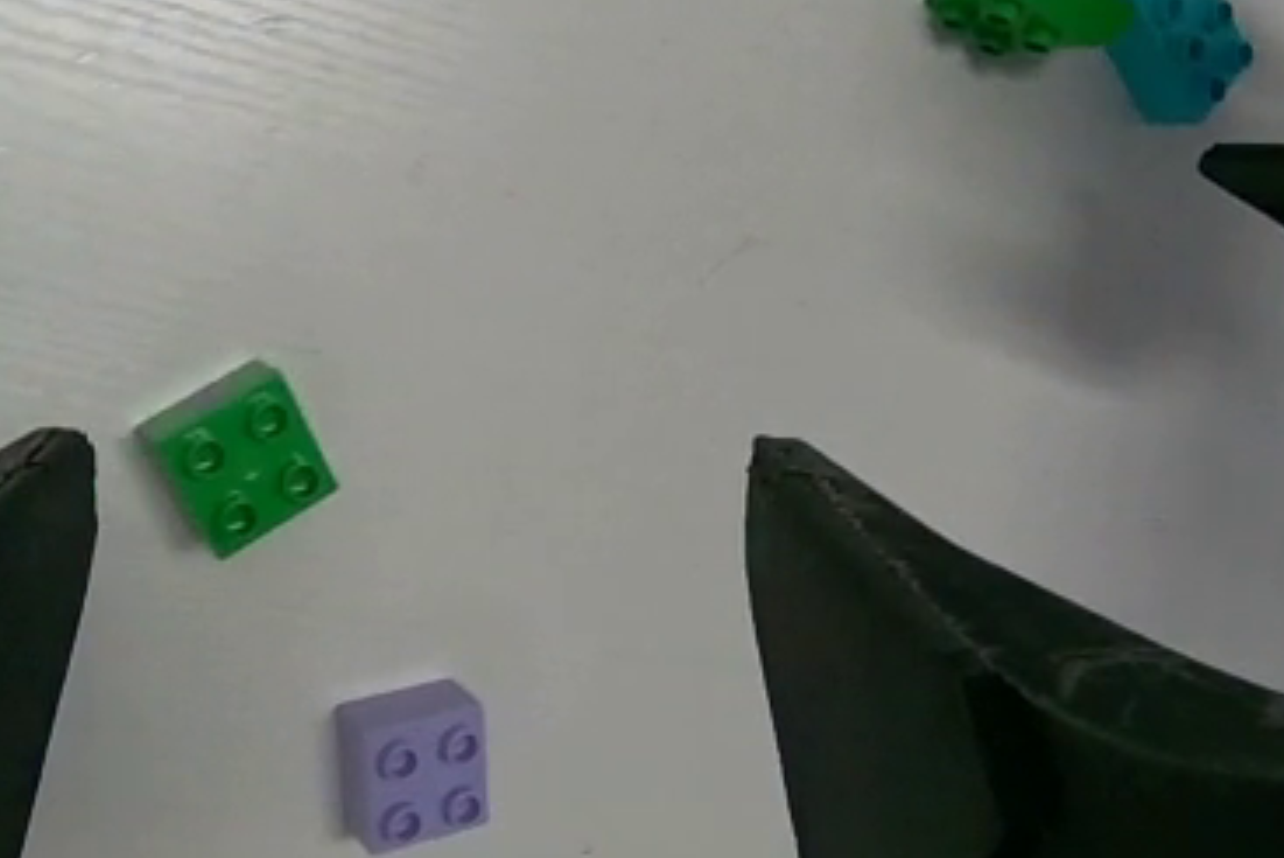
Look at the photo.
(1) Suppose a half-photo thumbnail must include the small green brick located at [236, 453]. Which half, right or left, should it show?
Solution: Left.
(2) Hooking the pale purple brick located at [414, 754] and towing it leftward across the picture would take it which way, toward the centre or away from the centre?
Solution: Away from the centre.
